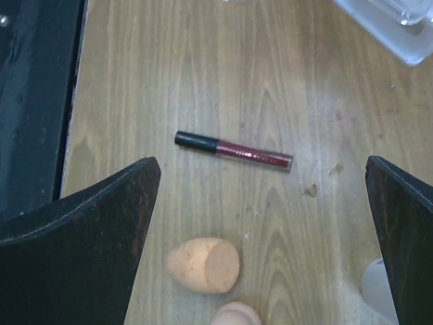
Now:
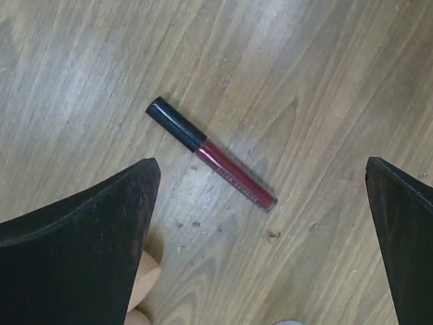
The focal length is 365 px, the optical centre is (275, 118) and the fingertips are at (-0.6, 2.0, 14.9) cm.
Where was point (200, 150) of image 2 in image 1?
[218, 148]
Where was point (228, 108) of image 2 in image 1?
[227, 118]
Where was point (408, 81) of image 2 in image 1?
[331, 40]
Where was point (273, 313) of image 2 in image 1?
[356, 259]
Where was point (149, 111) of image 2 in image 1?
[177, 141]
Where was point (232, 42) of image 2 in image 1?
[208, 82]
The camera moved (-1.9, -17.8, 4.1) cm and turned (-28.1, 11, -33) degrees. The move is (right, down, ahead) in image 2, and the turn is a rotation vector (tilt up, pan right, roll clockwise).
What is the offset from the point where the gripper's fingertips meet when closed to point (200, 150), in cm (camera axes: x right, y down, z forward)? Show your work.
Same point in image 1: (218, 148)
Lens distortion: small
Without the rotation = (218, 148) rotated by (28.1, -11, 33) degrees = (183, -100)
Parallax in y = -100 - 150 = -250 px
Pixels from centre = -100 - 118 = -218 px
Depth = (focal length · move down - pixels from centre · move ahead) / parallax = (365 · (-17.8) - (-218) · 4.1) / (-250) = (-6497 - (-893.8)) / (-250) = -5603.2 / (-250) = 22.4 cm
Right of the camera = (x - centre x) · depth / focal length = (200 - 275) · 22.4 / 365 = -4.6 cm
Down from the camera = (y - centre y) · depth / focal length = (150 - 118) · 22.4 / 365 = 2.0 cm
Offset = (right, down, depth) - fingertips = (-4.6, 2.0, 22.4) - (-0.6, 2.0, 14.9) = (-4.0, 0.0, 7.5) cm
Is that point where the fingertips would close? no
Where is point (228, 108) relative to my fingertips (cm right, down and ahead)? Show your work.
Same point in image 1: (227, 118)
Lens distortion: small
Without the rotation = (227, 118) rotated by (28.1, -11, 33) degrees = (210, -128)
Parallax in y = -128 - 108 = -236 px
Pixels from centre = -128 - 118 = -246 px
Depth = (focal length · move down - pixels from centre · move ahead) / parallax = (365 · (-17.8) - (-246) · 4.1) / (-236) = (-6497 - (-1008.6)) / (-236) = -5488.4 / (-236) = 23.3 cm
Right of the camera = (x - centre x) · depth / focal length = (228 - 275) · 23.3 / 365 = -3.0 cm
Down from the camera = (y - centre y) · depth / focal length = (108 - 118) · 23.3 / 365 = -0.6 cm
Offset = (right, down, depth) - fingertips = (-3.0, -0.6, 23.3) - (-0.6, 2.0, 14.9) = (-2.4, -2.6, 8.4) cm
Is that point where the fingertips would close? no
